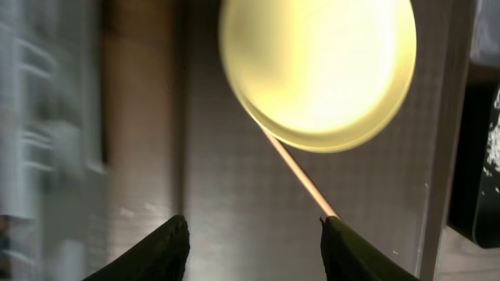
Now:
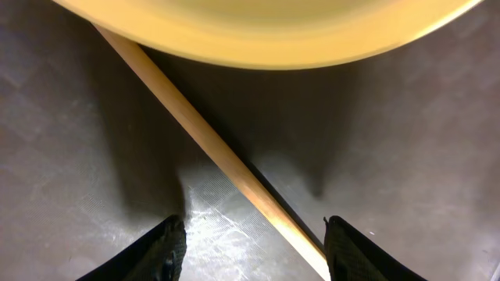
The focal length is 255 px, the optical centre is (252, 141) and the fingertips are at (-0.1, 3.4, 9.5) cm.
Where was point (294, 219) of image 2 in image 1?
[324, 198]
